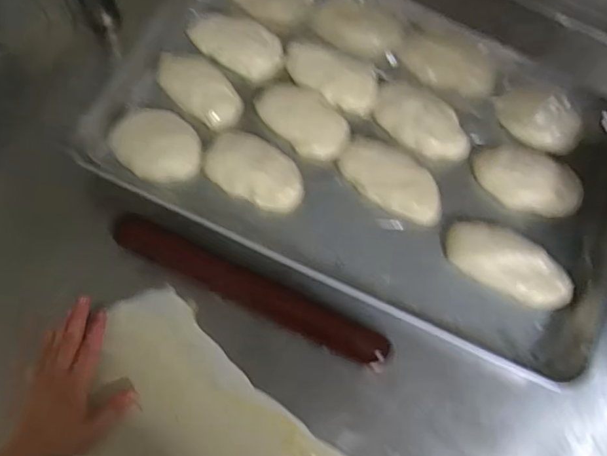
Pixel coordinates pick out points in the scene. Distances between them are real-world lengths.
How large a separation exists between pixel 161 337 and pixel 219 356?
0.066m

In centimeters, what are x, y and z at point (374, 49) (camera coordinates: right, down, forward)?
(8.6, -22.1, 68.2)

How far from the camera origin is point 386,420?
0.537m

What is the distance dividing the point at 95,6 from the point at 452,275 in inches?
21.57

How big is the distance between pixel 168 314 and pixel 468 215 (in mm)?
366

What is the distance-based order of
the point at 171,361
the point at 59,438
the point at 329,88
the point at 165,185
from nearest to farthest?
the point at 59,438 → the point at 171,361 → the point at 165,185 → the point at 329,88

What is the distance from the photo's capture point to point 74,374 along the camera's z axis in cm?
49.5

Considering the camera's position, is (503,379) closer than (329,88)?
Yes

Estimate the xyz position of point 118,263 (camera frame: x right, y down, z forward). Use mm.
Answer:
(-212, 41, 570)

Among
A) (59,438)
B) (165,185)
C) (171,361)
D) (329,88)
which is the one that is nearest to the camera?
(59,438)

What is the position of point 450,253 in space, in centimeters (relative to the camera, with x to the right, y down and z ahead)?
(16.3, 3.1, 60.7)

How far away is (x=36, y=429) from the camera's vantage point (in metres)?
0.452

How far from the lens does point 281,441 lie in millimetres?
524

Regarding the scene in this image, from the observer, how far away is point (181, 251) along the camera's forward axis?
581mm

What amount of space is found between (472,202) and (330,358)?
0.254 metres

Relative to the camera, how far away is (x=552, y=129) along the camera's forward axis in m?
0.671

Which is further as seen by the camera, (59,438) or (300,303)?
(300,303)

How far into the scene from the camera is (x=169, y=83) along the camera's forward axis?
64.8cm

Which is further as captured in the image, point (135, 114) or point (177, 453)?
point (135, 114)

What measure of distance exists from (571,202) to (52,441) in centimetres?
62.5

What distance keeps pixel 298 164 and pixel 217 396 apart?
0.963 feet

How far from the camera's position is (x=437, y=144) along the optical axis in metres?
0.652

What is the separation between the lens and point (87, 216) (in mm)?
566
